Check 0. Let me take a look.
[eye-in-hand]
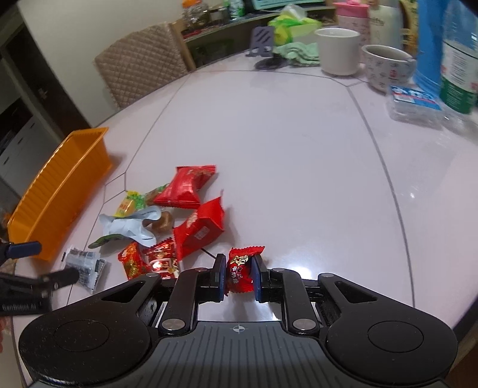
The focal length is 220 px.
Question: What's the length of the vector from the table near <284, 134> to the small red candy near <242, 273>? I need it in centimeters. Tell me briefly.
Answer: Estimated: 20.5 cm.

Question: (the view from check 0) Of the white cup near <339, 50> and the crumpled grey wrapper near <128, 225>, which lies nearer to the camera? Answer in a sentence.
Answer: The closer one is the crumpled grey wrapper.

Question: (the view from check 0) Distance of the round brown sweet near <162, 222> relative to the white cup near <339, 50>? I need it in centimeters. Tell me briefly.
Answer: Estimated: 38.4 cm.

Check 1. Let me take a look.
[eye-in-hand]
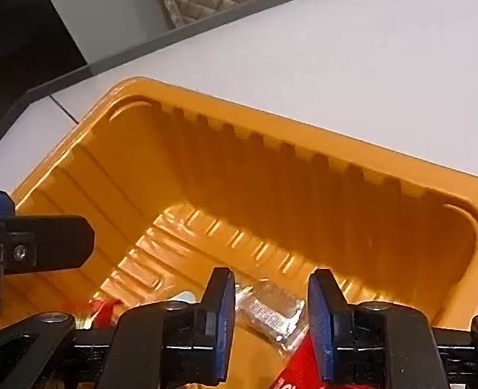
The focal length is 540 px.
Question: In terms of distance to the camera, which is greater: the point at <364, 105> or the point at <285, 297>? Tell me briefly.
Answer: The point at <364, 105>, by depth.

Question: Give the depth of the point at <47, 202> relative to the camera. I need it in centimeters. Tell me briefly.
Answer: Approximately 26.1 cm.

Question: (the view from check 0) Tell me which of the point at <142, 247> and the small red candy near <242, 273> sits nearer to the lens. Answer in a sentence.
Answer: The small red candy near <242, 273> is the nearer one.

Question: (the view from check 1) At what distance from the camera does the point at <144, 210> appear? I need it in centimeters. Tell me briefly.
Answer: 29.8 cm or so.

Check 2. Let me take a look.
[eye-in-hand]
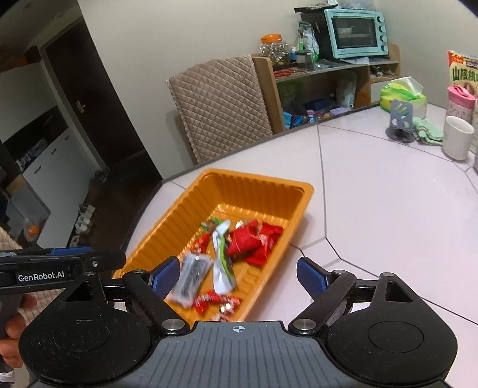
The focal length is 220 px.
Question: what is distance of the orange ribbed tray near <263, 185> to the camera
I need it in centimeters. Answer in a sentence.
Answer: I'd estimate 36.0 cm.

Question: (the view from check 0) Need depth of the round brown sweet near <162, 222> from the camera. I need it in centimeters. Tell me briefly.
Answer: 22.5 cm, roughly.

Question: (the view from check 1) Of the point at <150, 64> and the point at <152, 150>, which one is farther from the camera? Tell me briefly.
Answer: The point at <150, 64>, I'd say.

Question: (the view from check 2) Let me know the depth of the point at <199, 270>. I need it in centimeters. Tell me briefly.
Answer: Close to 32.0 cm.

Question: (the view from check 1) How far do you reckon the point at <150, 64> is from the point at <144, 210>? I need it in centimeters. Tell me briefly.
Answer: Roughly 16.6 cm in a straight line.

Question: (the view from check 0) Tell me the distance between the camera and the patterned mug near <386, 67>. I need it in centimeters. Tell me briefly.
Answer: About 22.7 cm.

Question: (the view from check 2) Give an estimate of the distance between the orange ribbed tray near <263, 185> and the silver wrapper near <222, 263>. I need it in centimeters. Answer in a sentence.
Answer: It's about 13.9 cm.

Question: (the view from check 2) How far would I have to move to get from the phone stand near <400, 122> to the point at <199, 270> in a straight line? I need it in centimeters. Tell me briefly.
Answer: About 54.6 cm.

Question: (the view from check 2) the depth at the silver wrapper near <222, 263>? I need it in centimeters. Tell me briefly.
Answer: Looks like 31.3 cm.

